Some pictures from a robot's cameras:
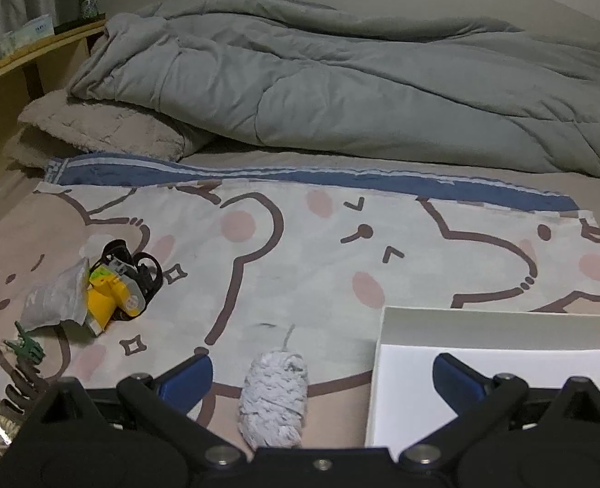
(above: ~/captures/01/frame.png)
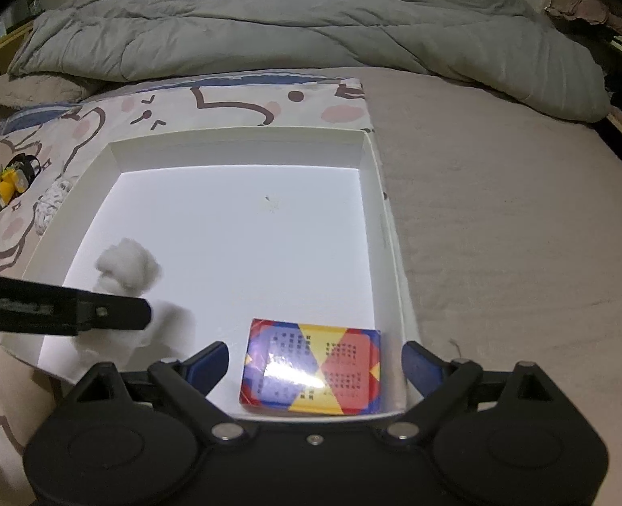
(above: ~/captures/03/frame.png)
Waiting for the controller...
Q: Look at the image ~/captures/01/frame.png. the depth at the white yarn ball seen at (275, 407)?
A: Approximately 21.6 cm.
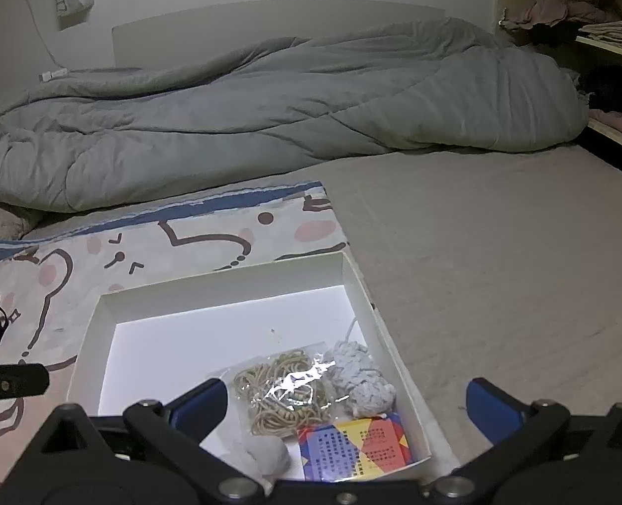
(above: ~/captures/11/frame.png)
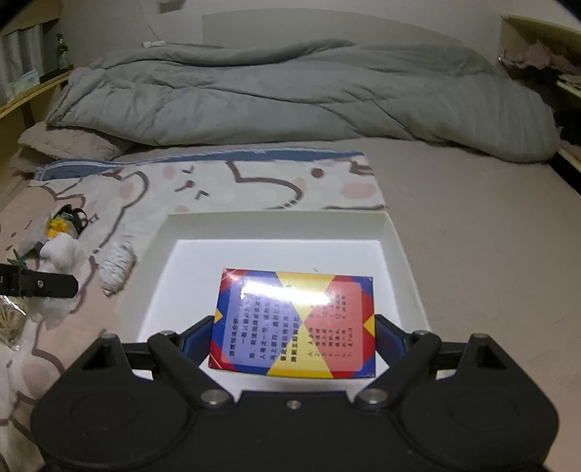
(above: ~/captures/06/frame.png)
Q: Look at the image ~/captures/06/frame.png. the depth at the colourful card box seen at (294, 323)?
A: Depth: 12.4 cm.
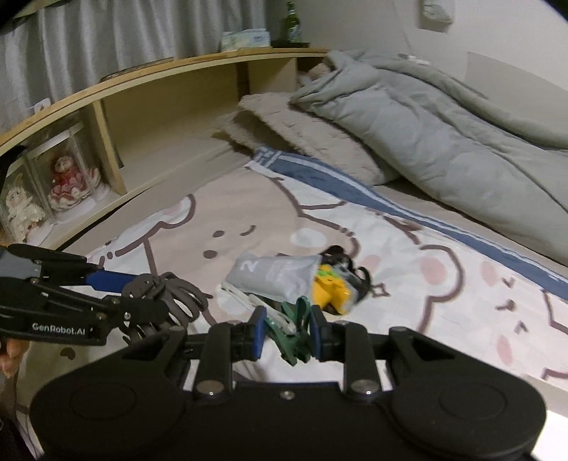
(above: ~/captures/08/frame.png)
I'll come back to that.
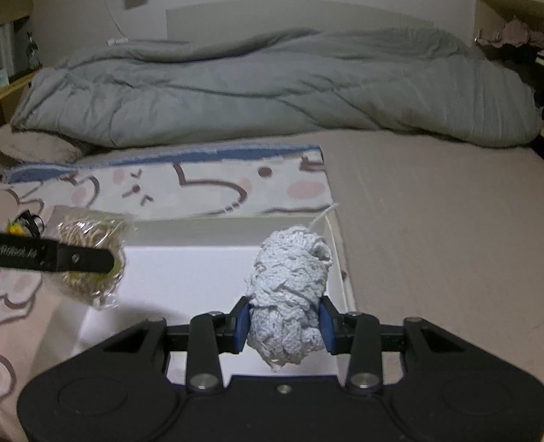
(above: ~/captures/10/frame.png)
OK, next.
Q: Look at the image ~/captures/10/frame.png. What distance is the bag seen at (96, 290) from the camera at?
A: It's roughly 16.7 cm from the lens.
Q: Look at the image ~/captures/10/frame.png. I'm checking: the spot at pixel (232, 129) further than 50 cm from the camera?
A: yes
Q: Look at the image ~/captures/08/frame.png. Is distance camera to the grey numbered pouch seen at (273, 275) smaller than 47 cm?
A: yes
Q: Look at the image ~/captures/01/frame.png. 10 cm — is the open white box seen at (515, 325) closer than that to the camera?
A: no
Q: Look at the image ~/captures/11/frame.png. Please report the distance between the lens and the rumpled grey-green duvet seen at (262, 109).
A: 76.8 cm, roughly.
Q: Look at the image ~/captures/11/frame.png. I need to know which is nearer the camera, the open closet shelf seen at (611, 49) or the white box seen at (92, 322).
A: The white box is in front.
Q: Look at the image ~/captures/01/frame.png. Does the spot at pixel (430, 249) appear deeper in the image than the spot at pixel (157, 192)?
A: no
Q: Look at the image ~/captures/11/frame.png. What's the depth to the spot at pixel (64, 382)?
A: Somewhere near 36.0 cm.
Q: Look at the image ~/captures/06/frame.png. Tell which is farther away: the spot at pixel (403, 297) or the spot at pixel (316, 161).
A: Farther: the spot at pixel (316, 161)
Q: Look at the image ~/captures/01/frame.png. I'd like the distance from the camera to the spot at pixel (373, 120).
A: About 54.6 cm from the camera.
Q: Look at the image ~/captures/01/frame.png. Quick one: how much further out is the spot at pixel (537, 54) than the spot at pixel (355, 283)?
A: That's about 27.2 cm.
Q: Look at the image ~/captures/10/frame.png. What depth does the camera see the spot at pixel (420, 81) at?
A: It's about 62.9 cm away.
